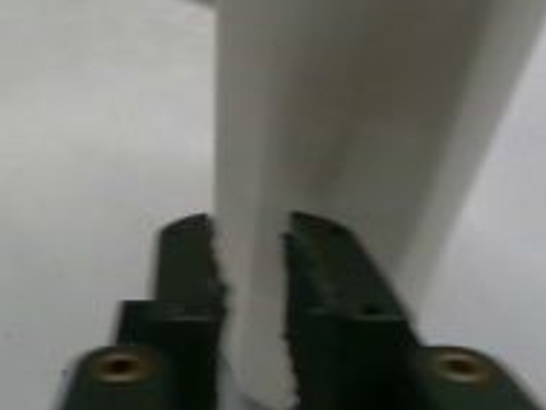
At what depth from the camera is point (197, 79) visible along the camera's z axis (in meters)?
0.255

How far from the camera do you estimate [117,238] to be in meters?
0.206

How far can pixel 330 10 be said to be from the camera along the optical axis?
0.090m

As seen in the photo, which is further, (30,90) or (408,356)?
(30,90)

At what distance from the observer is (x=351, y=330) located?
0.248ft

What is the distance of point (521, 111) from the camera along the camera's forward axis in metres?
0.253

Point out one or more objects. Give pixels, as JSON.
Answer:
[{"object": "white bottle", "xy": [379, 44]}]

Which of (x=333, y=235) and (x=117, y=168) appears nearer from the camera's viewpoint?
(x=333, y=235)

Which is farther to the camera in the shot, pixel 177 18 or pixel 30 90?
pixel 177 18

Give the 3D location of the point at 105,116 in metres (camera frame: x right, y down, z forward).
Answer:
(-0.065, -0.034, 0.240)

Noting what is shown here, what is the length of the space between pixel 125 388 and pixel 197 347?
0.013 meters

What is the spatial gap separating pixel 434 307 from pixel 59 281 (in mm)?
118

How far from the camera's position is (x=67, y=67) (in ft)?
0.838

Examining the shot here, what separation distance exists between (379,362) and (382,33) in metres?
0.052

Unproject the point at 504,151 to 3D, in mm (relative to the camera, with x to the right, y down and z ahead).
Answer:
(82, -19, 239)

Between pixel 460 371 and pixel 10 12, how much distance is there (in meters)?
0.269

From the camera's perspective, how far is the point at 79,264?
199 mm

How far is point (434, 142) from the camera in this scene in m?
0.095
